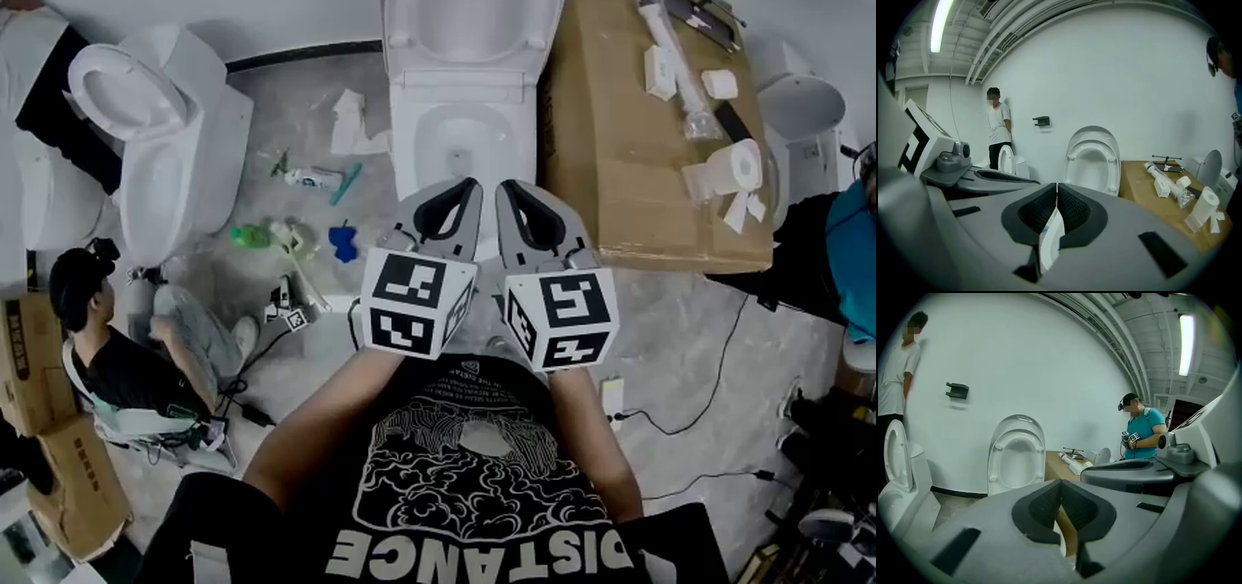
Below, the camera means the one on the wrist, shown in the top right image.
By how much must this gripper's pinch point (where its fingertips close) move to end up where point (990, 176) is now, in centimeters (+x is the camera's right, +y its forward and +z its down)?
(-10.1, 0.4, 0.2)

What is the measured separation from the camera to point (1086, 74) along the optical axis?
0.677 meters

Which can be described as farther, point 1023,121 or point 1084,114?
point 1023,121

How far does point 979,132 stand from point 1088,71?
2868mm

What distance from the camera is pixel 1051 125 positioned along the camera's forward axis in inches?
37.99

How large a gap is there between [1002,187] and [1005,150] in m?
1.096

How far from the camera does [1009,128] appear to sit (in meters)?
1.319

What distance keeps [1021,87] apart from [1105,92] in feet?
3.615

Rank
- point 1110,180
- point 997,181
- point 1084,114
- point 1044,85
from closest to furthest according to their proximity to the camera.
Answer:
point 997,181, point 1110,180, point 1084,114, point 1044,85

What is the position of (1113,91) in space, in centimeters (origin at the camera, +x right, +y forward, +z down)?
(47.5, 60.8, -44.3)

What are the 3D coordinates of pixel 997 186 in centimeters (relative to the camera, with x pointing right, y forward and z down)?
(-5.9, 6.8, 4.4)

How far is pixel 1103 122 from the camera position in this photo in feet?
2.315

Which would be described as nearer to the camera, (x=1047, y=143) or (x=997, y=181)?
(x=997, y=181)

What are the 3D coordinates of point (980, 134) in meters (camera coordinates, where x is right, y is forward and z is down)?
(-2.235, 1.976, -0.207)

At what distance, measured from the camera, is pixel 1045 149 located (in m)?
1.066

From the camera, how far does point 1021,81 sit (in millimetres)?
1059

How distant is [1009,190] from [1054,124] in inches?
35.61

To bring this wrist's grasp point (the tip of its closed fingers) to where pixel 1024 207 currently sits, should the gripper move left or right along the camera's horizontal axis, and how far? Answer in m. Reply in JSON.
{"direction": "left", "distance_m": 0.019}

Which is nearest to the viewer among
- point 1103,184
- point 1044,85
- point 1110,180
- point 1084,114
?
point 1110,180

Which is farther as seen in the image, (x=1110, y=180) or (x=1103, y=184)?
(x=1103, y=184)

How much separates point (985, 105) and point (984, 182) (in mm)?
2750

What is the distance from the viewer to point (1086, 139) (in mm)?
533

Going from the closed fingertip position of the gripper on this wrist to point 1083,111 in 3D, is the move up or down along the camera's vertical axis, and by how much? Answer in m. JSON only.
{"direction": "up", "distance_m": 0.343}

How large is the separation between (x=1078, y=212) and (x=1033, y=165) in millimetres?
1269

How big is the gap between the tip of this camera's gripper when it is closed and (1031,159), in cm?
120.3

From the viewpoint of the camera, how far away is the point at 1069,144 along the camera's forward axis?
1.961ft

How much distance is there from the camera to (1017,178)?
123mm
